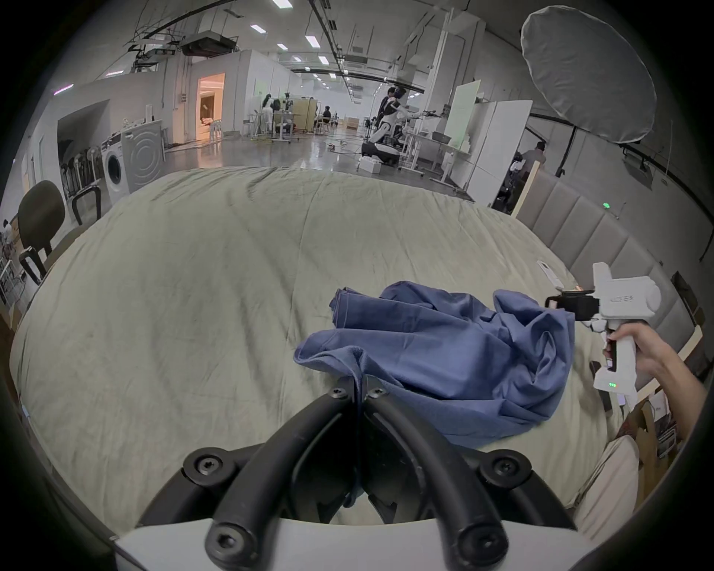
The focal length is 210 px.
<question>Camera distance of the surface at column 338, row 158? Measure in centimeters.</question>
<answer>311.7 centimeters</answer>
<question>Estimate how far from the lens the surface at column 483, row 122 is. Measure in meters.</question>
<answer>2.385 meters</answer>
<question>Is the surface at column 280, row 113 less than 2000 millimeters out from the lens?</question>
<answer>No</answer>
